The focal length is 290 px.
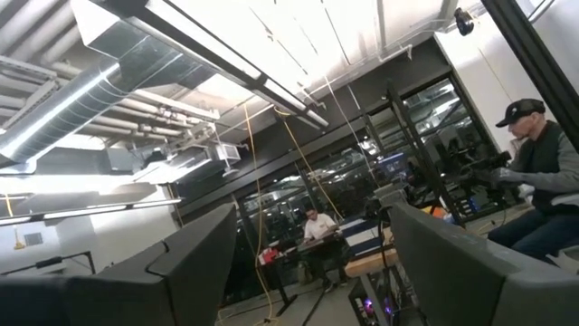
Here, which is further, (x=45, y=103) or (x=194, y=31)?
(x=45, y=103)

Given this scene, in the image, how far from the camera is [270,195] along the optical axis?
493.8 centimetres

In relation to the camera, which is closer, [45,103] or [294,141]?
[45,103]

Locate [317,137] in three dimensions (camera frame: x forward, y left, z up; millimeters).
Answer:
(4765, -415, 465)

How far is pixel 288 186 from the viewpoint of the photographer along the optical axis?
15.942ft

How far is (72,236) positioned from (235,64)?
3.670 metres

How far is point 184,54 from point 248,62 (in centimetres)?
44.3

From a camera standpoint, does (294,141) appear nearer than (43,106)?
No

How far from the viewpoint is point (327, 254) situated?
14.233 ft

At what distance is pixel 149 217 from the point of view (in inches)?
196.04

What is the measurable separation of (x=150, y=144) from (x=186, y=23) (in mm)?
3208

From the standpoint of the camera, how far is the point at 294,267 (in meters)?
4.550

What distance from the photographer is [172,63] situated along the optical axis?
2123 millimetres

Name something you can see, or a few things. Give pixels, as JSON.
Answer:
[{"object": "seated person", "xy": [543, 172]}]

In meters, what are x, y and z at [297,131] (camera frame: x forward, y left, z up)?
(4.907, -0.095, 0.569)

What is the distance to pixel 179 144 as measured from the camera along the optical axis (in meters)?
4.569

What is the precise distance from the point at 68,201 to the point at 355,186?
4.039 metres

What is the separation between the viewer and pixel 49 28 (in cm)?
203.6
